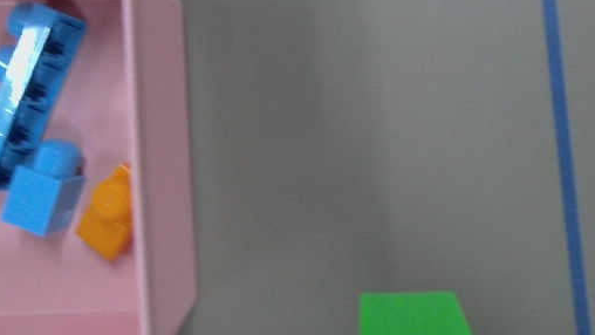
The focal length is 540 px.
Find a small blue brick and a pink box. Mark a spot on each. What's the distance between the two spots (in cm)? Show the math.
Small blue brick: pixel (47, 185), depth ≈ 35.6 cm
Pink box: pixel (81, 316), depth ≈ 38.1 cm
Offset across the image ≈ 9.7 cm
Depth offset = 38.1 - 35.6 = 2.5 cm
Straight-line distance = √(offset across the image² + depth offset²) = √(9.7² + 2.5²) = 10.0 cm
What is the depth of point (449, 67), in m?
0.383
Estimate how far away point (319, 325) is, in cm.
37.9
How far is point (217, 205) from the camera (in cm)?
38.3
